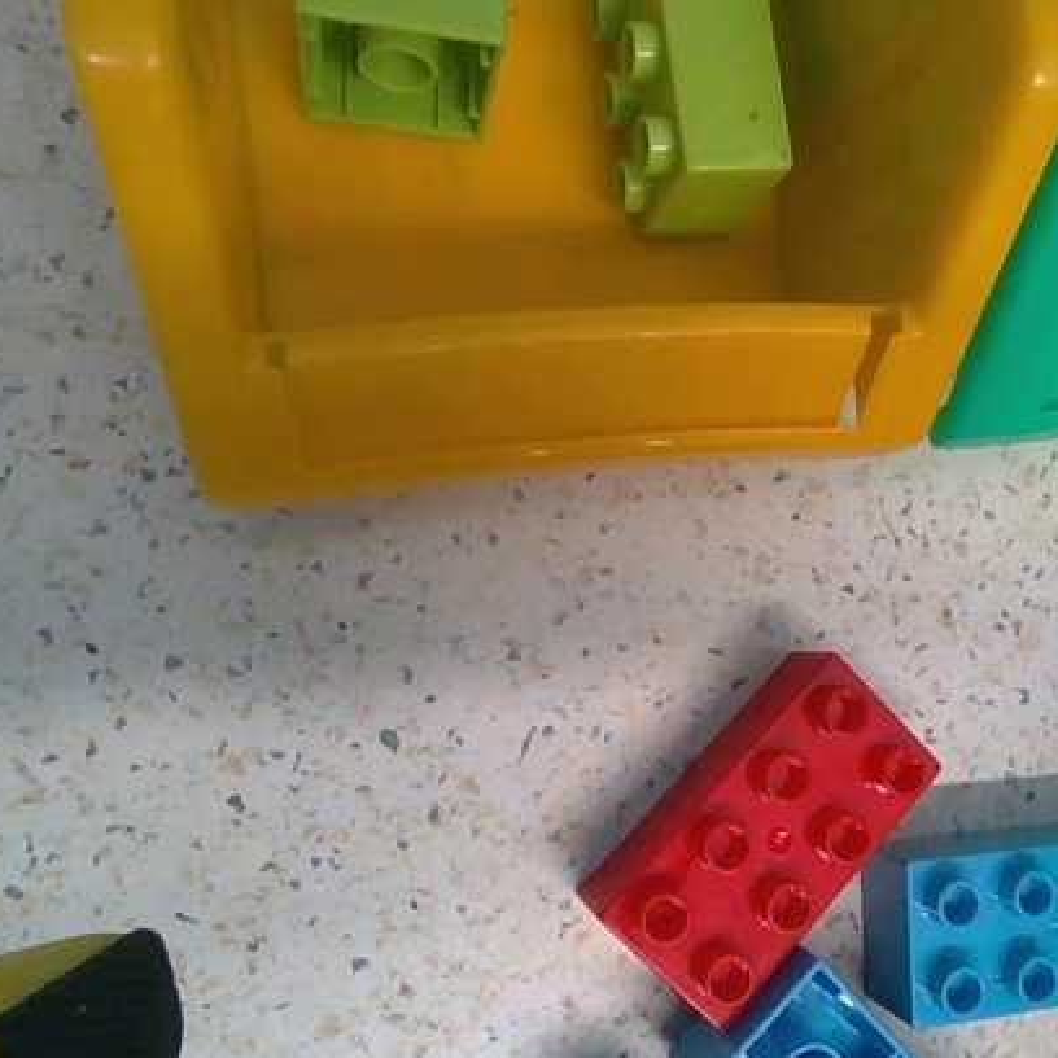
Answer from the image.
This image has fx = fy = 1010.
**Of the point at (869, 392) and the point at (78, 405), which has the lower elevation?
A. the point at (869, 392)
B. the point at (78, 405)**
B. the point at (78, 405)

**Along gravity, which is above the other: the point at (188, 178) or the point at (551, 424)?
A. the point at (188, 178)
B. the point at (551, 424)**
A. the point at (188, 178)

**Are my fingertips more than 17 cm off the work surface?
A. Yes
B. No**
B. No

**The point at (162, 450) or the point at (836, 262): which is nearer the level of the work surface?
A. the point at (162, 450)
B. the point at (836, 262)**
A. the point at (162, 450)

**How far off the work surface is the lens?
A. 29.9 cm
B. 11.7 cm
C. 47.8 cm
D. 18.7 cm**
D. 18.7 cm

